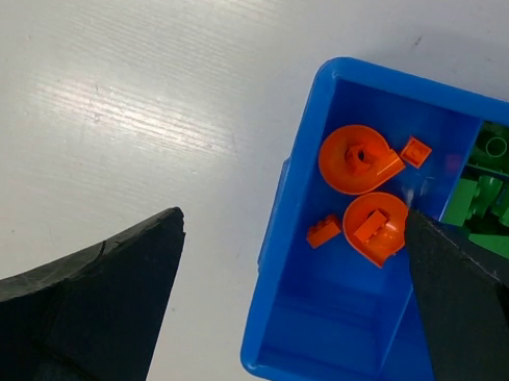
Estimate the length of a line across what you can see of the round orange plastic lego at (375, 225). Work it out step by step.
Real size ≈ 4.8 cm
Endpoints: (357, 250), (398, 197)
Apparent size = sqrt((398 - 357)^2 + (250 - 197)^2) = 67 px
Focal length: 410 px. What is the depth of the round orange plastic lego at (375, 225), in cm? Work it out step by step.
Depth = focal length * real size / apparent size = 410 * 4.8 / 67 = 29.4 cm
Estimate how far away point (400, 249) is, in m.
0.293
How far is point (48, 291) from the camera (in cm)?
7.5
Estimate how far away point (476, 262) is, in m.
0.093
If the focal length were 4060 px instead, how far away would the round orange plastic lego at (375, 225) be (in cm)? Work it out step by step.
Depth = focal length * real size / apparent size = 4060 * 4.8 / 67 = 290.9 cm
